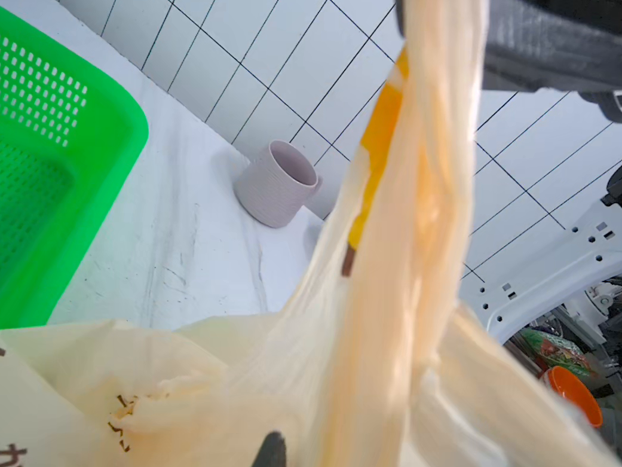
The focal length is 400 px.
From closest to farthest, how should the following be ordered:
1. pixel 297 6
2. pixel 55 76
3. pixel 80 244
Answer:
pixel 80 244, pixel 55 76, pixel 297 6

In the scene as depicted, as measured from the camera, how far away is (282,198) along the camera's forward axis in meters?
0.56

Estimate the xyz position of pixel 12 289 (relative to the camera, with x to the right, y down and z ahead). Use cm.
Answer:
(-23.5, 4.0, 31.5)

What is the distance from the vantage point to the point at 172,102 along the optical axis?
62.4 centimetres

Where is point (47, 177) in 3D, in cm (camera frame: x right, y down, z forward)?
(-26.3, -5.3, 39.7)

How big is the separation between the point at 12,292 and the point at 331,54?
52.2 centimetres

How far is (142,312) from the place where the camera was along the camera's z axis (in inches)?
15.13

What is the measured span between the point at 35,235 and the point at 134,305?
0.343ft

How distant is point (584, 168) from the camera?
0.66 m

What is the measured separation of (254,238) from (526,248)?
0.50 m

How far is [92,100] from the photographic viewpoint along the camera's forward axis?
1.296 feet

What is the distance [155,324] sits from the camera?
1.268 feet

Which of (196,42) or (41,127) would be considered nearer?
(41,127)

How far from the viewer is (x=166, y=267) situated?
0.43m

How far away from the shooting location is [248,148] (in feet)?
2.43

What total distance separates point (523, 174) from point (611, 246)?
0.32 meters

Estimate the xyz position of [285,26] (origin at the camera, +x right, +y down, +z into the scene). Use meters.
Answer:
(-0.040, -0.308, 0.626)

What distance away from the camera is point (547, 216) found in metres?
0.70

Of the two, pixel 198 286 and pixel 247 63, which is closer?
pixel 198 286

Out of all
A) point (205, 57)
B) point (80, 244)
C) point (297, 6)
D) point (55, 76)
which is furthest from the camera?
point (205, 57)

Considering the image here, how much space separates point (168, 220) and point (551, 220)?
632 mm

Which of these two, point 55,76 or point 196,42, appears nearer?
point 55,76

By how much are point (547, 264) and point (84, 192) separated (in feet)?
1.56
